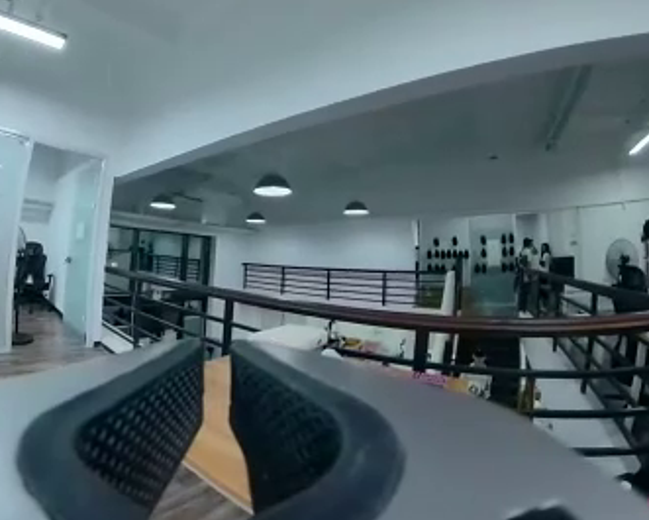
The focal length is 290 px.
[request] Relative to the camera, is the surface at <65, 93> nearer than the surface at <332, 238>?
[reply] yes
[request] Tell me the distance from the camera to the surface at <306, 295>. Use feet.
[reply] 26.4 feet
[request] Is the distance from the camera to the surface at <363, 301> smaller than the distance from the camera to the surface at <93, 77>?
[reply] no
[request] Out of the surface at <253, 134> and the surface at <322, 140>, which is closer in?
[reply] the surface at <253, 134>
[request] Could you tell me how far apart the surface at <93, 77> and the surface at <363, 301> really are? Use feet.
[reply] 23.0 feet
